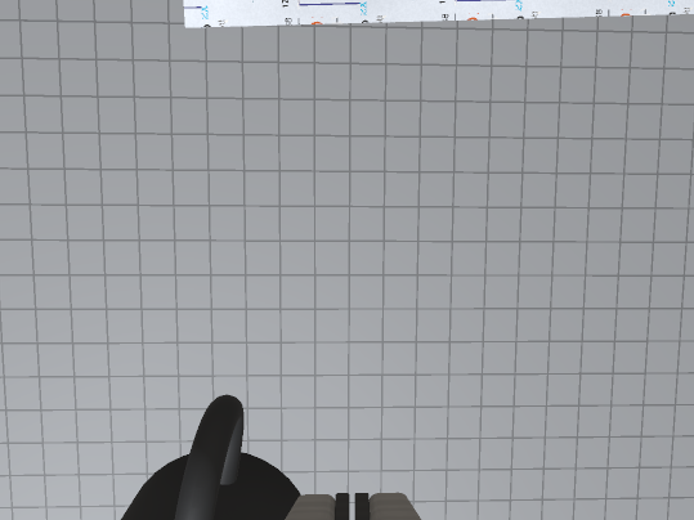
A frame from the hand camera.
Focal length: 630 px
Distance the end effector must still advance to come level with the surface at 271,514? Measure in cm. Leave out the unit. 9.5
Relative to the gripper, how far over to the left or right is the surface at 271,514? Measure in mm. 26 left
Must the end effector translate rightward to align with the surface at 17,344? no
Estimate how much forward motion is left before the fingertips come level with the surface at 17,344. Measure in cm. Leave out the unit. 12.7
